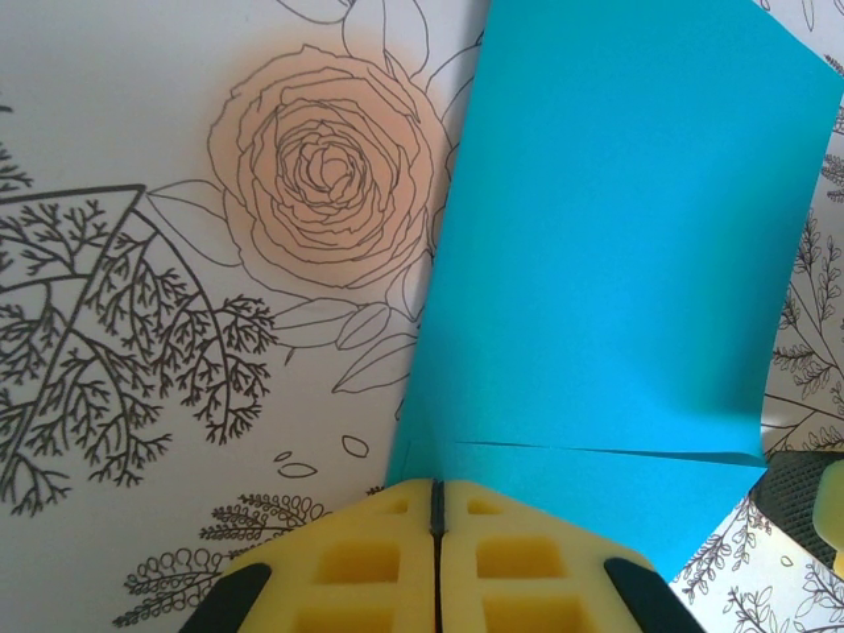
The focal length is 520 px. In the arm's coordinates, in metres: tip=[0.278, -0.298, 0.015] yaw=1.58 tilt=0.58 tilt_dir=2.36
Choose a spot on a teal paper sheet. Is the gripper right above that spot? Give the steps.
Teal paper sheet: pixel (646, 137)
Going straight down, the gripper lands at: (433, 503)
Offset right in the image ~ 0.049 m
Offset up in the image ~ 0.071 m
Image right, in the arm's axes = (cos(yaw), sin(yaw)) = (cos(1.58), sin(1.58)) = (-0.009, 1.000)
Image up, in the arm's axes = (-sin(yaw), cos(yaw)) = (-1.000, -0.009)
Move = offset right * image right + offset up * image up = 0.049 * (-0.009, 1.000) + 0.071 * (-1.000, -0.009) = (-0.071, 0.048) m
New position = tip + move = (0.278, -0.298) + (-0.071, 0.048) = (0.207, -0.250) m
Distance to move = sqrt((-0.071)**2 + 0.048**2) = 0.086 m
Lined up (within 0.02 m)? 0.086 >= 0.02, so no
